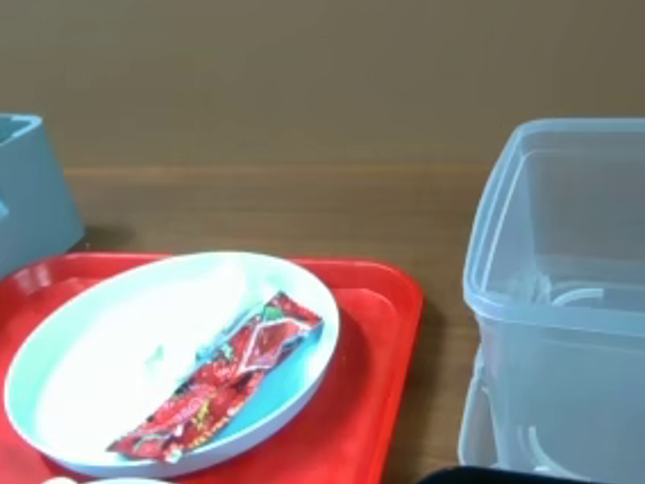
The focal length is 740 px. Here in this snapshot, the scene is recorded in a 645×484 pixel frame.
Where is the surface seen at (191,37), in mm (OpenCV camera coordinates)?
(-115, -180, 634)

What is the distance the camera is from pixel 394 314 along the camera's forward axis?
43.9 cm

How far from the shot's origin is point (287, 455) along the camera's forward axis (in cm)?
35.6

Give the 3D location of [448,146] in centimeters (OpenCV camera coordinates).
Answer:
(10.7, -8.2, 62.3)

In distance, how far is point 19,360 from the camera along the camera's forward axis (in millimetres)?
416

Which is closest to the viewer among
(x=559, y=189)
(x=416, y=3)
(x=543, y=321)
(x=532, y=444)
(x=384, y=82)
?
(x=543, y=321)

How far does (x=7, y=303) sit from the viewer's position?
1.645ft

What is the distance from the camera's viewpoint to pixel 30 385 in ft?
1.342

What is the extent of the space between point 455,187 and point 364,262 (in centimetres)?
14.7

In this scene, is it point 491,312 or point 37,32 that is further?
point 37,32

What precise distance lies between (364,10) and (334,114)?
9.5 cm

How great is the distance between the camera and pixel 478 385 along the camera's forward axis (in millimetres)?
374

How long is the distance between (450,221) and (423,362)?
0.155 m

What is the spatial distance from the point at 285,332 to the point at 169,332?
0.274 ft

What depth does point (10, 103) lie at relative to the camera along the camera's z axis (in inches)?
28.54

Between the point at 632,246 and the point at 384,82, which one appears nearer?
the point at 632,246

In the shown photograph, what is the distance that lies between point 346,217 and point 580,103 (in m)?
0.206

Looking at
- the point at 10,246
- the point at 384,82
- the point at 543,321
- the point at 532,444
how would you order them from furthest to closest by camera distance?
the point at 384,82
the point at 10,246
the point at 532,444
the point at 543,321

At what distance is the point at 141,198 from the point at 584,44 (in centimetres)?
38.6

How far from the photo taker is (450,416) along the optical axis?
14.39 inches

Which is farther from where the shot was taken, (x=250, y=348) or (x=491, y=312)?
(x=250, y=348)

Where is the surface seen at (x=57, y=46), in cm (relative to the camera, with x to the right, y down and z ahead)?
(-24.9, -18.4, 67.5)

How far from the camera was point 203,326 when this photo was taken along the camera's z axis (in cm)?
44.4
